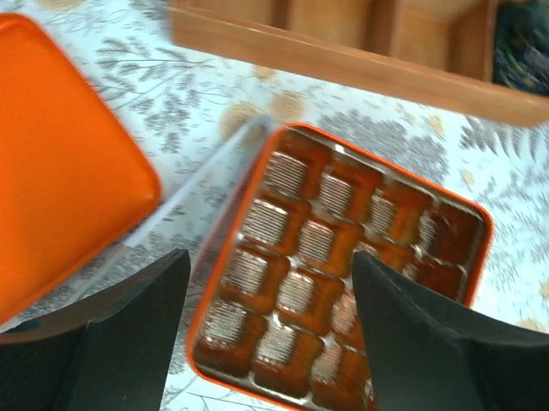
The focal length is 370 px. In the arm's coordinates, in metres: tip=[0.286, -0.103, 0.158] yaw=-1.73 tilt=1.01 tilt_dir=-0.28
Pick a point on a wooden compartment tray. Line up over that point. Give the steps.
Wooden compartment tray: at (417, 32)
Going straight down, the gripper lands at: (237, 256)
Gap right in the picture: about 0.164 m
Gap up in the picture: about 0.210 m
Picture right, in the arm's axes = (cos(yaw), sin(yaw)) = (cos(-1.73), sin(-1.73)) = (-0.159, -0.987)
Picture up, in the arm's axes = (-sin(yaw), cos(yaw)) = (0.987, -0.159)
Move = gap right * picture right + gap up * picture up = 0.164 * (-0.159, -0.987) + 0.210 * (0.987, -0.159) = (0.181, -0.195) m
Target = tip + move = (0.286, -0.103) + (0.181, -0.195) = (0.467, -0.298) m
Distance to move = sqrt(0.181^2 + (-0.195)^2) = 0.266 m
Lined up before moving (within 0.02 m)? 0.266 >= 0.02, so no
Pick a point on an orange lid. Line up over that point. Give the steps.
Orange lid: at (35, 184)
Going straight down, the gripper lands at: (237, 256)
Gap right in the picture: about -0.150 m
Gap up in the picture: about 0.051 m
Picture right, in the arm's axes = (cos(yaw), sin(yaw)) = (cos(-1.73), sin(-1.73)) = (-0.159, -0.987)
Picture up, in the arm's axes = (-sin(yaw), cos(yaw)) = (0.987, -0.159)
Move = gap right * picture right + gap up * picture up = -0.150 * (-0.159, -0.987) + 0.051 * (0.987, -0.159) = (0.074, 0.140) m
Target = tip + move = (0.286, -0.103) + (0.074, 0.140) = (0.360, 0.037) m
Distance to move = sqrt(0.074^2 + 0.140^2) = 0.158 m
Lined up before moving (within 0.02 m)? 0.158 >= 0.02, so no
